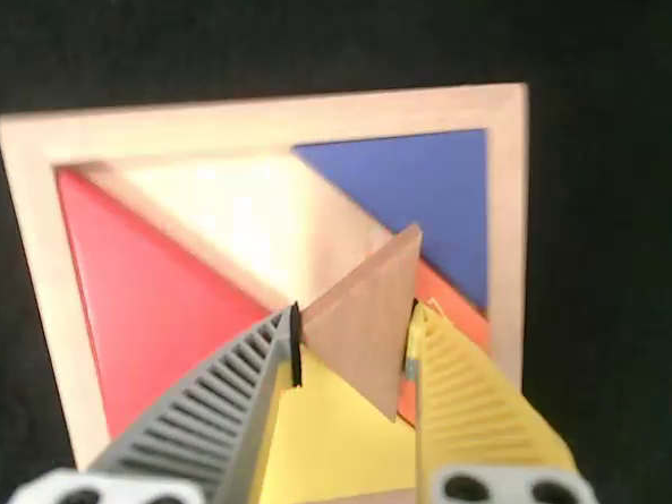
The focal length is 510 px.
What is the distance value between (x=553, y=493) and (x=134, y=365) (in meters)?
0.10

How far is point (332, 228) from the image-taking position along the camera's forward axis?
0.13m

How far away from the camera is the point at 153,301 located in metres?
0.13

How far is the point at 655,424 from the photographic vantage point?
16.0 cm

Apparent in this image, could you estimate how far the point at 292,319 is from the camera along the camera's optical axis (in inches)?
4.53

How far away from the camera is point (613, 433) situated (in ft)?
0.52

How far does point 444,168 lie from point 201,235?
0.204ft

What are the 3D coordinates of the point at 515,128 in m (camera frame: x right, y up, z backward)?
(0.044, 0.030, -0.126)

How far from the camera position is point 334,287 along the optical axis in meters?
0.13

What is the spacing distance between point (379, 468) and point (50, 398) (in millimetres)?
91

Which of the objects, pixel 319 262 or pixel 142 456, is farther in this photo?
pixel 319 262

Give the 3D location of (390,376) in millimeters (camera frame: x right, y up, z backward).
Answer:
(13, -30, -124)

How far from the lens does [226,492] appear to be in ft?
0.25

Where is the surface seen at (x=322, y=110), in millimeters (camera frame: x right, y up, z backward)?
(-3, 33, -121)

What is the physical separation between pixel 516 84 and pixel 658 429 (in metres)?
0.12

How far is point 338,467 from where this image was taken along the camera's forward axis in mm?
146

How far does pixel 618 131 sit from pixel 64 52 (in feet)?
0.44

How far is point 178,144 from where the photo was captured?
0.12 metres

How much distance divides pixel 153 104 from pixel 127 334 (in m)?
0.06

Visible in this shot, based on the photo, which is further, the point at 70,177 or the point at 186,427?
the point at 70,177

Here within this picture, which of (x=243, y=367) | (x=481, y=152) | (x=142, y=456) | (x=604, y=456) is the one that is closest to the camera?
(x=142, y=456)

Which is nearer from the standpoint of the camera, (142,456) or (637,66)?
(142,456)

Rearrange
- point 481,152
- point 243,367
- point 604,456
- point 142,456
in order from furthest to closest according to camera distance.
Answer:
point 604,456 > point 481,152 > point 243,367 > point 142,456
